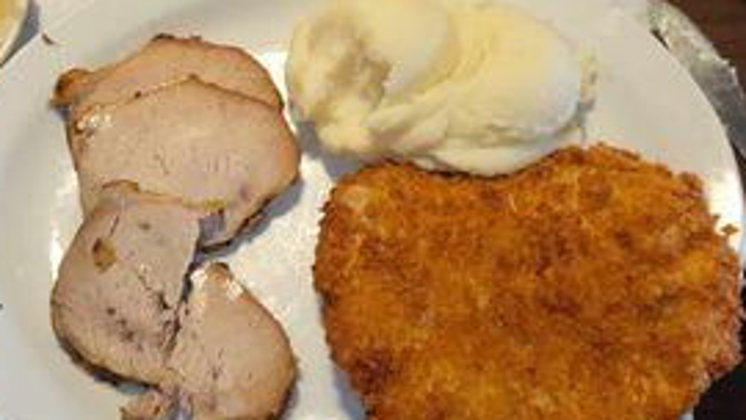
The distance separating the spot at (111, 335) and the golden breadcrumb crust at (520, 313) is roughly 14.7cm.
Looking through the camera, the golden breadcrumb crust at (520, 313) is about 54.4cm away.
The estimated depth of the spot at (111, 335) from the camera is 55.2cm.
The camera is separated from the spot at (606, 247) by 55.2cm.
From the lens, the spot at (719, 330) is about 52.7cm away.
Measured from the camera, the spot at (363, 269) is 55.1cm away.
